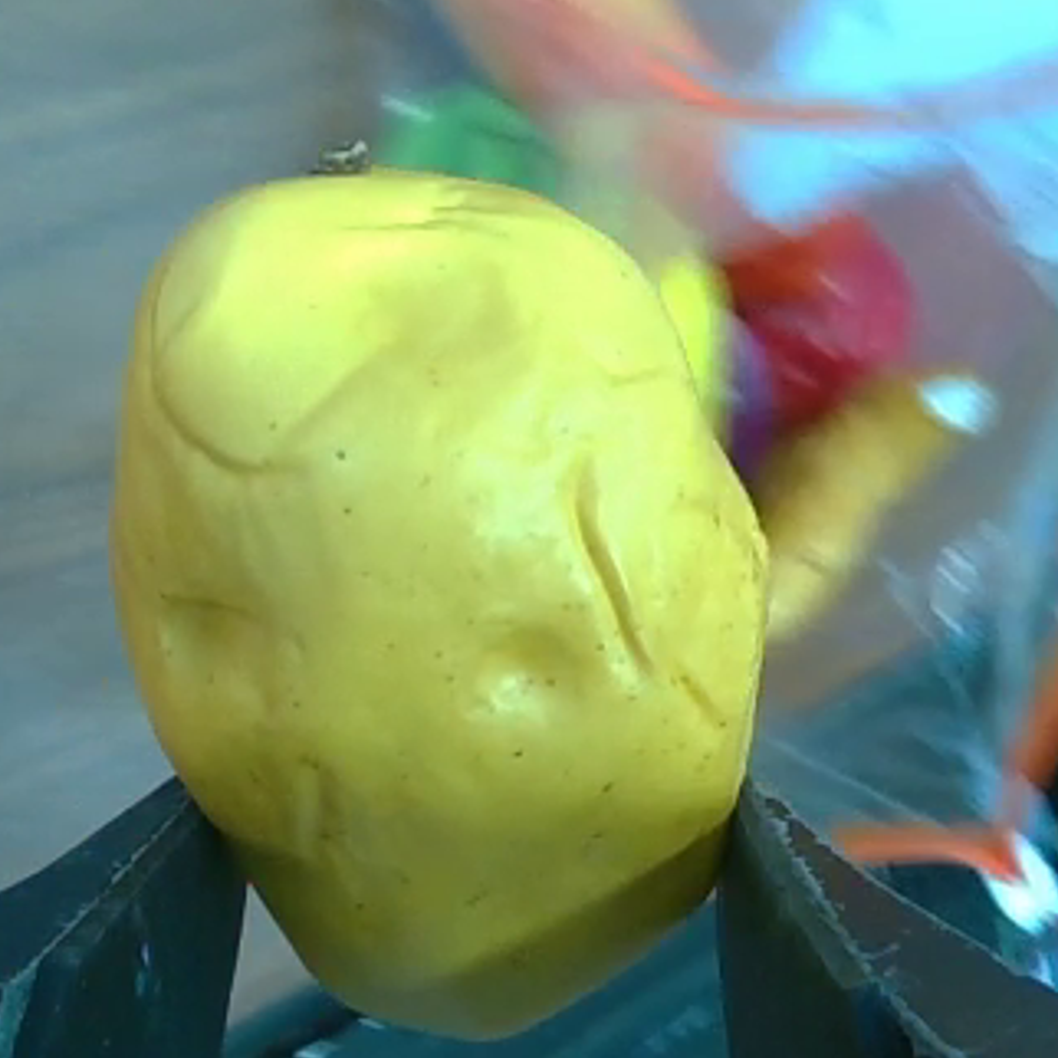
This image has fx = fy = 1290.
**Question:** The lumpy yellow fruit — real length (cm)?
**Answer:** 8.4 centimeters

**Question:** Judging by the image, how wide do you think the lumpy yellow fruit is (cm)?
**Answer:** 5.8 centimeters

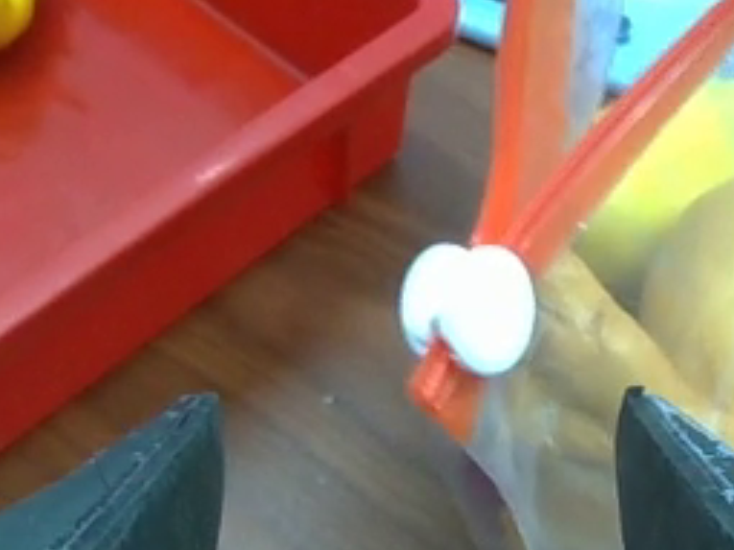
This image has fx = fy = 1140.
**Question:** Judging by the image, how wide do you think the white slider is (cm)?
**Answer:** 1.6 centimeters

